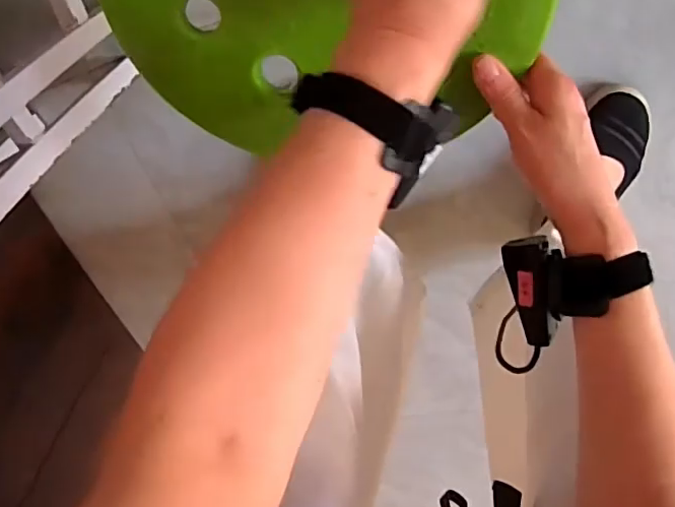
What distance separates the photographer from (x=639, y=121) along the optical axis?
66.8 centimetres

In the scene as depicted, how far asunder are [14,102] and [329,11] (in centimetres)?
35.1

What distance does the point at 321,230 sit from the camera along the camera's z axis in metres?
0.283

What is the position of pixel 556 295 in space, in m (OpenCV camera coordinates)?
(0.137, 0.027, 0.373)

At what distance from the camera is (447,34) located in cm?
28.9

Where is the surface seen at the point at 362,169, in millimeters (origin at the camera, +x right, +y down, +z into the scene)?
(12, -39, 286)

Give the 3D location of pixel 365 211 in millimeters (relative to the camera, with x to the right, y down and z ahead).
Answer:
(13, -19, 290)

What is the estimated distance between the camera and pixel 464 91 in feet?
1.299

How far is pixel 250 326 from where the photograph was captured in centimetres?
27.0

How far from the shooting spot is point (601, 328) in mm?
343

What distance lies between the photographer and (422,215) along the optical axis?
0.897m

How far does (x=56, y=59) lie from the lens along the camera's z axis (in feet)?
1.927

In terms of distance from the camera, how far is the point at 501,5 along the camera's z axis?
347 millimetres
